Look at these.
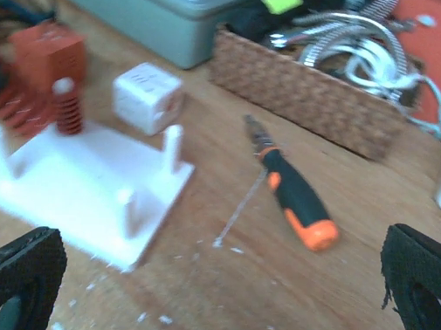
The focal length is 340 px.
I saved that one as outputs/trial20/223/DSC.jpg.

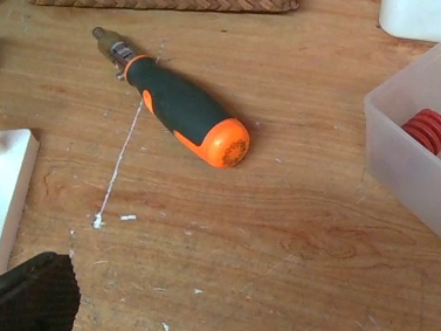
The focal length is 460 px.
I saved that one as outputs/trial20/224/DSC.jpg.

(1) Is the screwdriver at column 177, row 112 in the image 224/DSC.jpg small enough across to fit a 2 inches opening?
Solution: yes
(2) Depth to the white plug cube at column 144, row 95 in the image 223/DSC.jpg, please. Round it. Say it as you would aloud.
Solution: fourteen inches
